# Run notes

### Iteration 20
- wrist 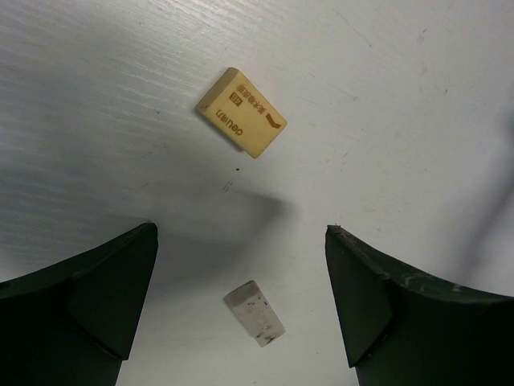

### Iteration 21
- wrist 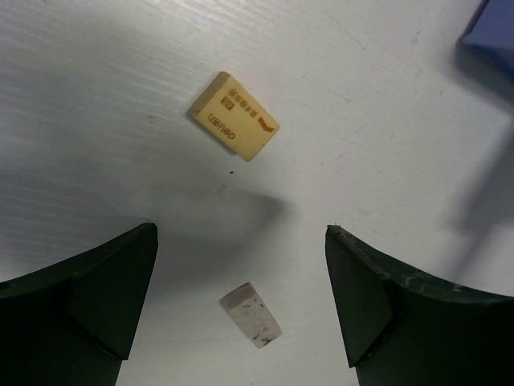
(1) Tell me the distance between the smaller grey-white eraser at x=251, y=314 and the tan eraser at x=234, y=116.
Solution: 5.0 inches.

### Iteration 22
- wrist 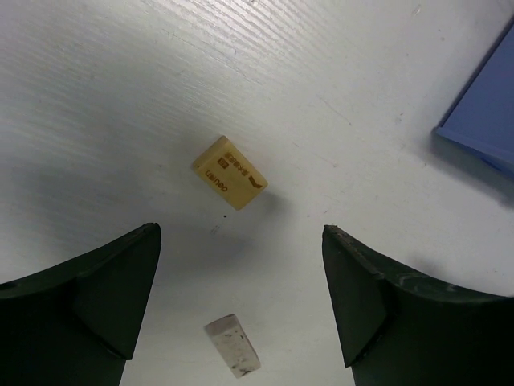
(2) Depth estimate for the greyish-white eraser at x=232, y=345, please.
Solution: 8.4 inches.
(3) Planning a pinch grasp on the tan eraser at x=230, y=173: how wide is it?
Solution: 0.9 inches.
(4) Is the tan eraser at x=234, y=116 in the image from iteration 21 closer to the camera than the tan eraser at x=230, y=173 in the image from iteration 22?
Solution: Yep.
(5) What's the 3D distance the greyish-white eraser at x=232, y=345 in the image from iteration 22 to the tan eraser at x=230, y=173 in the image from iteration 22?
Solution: 5.0 inches.
